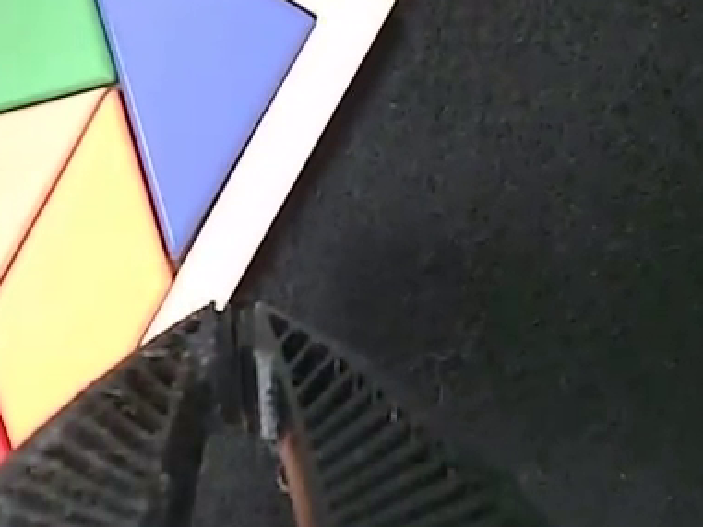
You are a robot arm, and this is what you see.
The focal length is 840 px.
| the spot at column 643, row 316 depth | 16.6 cm |
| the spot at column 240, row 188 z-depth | 15.4 cm |
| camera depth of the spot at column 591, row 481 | 17.1 cm |
